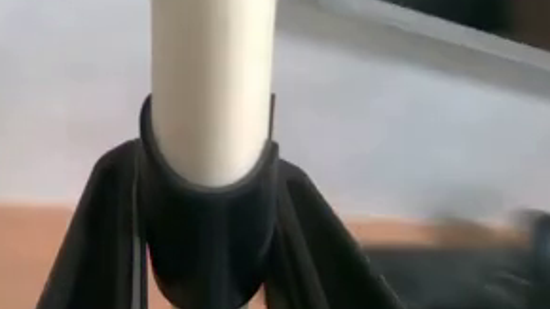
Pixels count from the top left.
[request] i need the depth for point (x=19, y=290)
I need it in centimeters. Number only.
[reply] 61.5
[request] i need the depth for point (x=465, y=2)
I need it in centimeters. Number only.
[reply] 76.6
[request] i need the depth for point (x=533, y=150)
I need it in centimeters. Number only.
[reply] 129.2
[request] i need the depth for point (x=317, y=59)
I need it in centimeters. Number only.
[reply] 84.2
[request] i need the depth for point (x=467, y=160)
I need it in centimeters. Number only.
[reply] 119.6
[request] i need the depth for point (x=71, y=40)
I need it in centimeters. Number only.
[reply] 64.7
